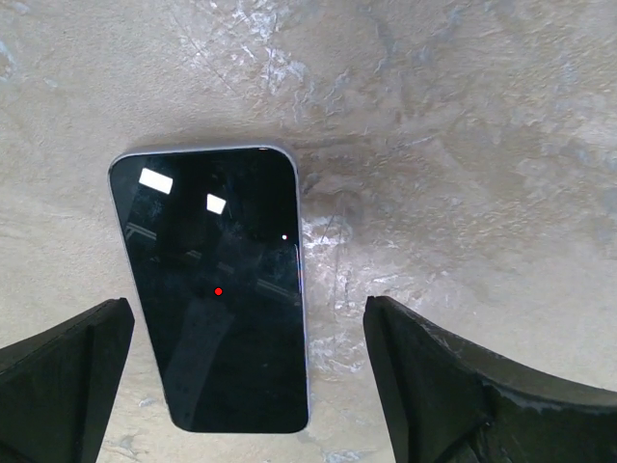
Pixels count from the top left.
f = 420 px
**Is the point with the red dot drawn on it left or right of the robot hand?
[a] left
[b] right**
[a] left

